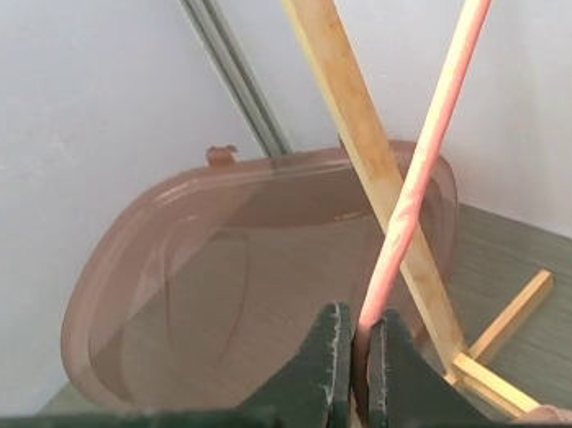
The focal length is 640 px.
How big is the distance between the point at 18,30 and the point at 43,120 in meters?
0.093

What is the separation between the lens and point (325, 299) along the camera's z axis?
0.727 m

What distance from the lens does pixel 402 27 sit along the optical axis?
2.046ft

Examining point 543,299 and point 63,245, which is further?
point 63,245

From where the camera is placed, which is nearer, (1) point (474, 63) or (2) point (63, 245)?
(1) point (474, 63)

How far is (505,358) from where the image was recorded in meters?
0.587

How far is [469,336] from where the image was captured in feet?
2.030

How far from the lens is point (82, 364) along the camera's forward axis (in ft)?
2.172

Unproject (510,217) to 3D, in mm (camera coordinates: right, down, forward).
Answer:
(256, 3, 706)

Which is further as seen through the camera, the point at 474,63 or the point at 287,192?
the point at 287,192

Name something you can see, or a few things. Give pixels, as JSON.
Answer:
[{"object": "pink wire hanger", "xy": [446, 84]}]

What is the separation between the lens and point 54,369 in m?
0.814

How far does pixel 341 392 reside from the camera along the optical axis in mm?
96

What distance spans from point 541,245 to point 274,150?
43.3 cm

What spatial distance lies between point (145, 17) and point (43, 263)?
0.305 m

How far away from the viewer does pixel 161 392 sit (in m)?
0.717

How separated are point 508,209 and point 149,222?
430 mm

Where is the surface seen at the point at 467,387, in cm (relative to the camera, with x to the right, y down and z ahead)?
(16.9, 16.2, 57.5)
